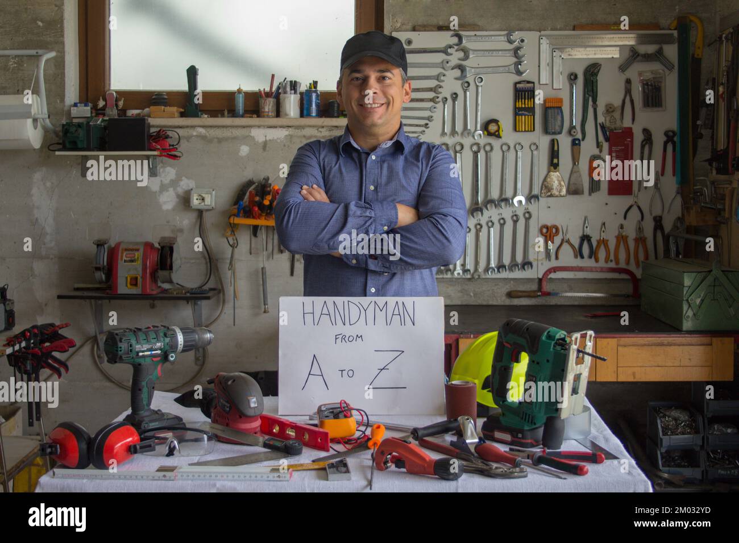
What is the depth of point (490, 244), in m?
4.035
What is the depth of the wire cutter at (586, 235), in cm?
401.6
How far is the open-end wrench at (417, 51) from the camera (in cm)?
397.7
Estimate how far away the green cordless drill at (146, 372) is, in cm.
172.2
